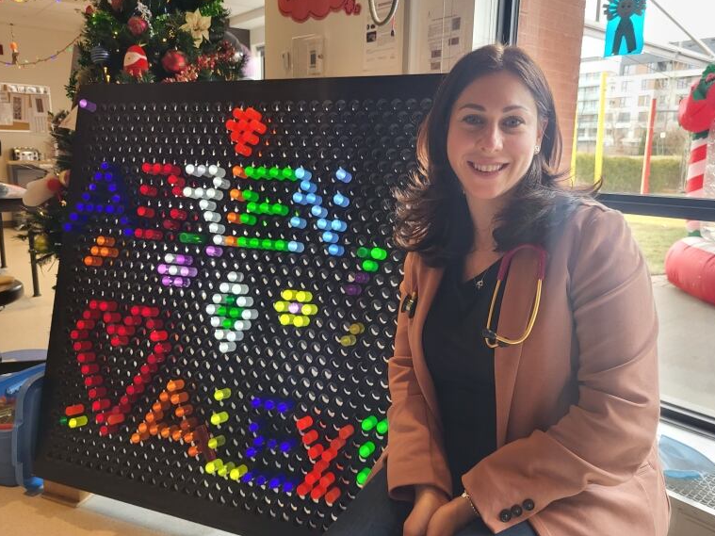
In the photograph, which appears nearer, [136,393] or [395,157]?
[395,157]

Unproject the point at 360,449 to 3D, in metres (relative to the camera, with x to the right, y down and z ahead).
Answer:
(0.01, 0.42, 1.34)

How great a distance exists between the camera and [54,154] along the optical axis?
80.8 inches

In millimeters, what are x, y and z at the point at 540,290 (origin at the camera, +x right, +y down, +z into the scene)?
(280, 35, 901)

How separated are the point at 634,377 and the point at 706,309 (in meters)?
2.81

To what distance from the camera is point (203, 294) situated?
1535 millimetres

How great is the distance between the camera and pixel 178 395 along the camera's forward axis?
5.07ft

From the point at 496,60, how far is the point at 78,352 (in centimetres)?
137

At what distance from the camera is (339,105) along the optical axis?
137 cm

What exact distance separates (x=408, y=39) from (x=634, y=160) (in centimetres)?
110

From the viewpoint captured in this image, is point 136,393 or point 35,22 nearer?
point 136,393

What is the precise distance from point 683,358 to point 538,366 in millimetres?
2474

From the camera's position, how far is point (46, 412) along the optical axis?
1.72 m

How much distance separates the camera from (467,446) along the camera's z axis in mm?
1020

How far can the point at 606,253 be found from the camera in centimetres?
86

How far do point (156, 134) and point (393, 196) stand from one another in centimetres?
70

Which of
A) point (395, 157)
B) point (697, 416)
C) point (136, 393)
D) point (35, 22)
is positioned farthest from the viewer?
point (35, 22)

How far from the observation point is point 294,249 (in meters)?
1.41

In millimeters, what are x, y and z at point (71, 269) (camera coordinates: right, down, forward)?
(-821, 5, 1684)

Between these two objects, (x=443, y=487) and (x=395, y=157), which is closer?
(x=443, y=487)

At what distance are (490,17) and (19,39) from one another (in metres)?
7.42

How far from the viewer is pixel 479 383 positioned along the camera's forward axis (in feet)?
3.20

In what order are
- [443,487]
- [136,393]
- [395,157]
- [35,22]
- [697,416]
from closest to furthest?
[443,487] → [395,157] → [136,393] → [697,416] → [35,22]
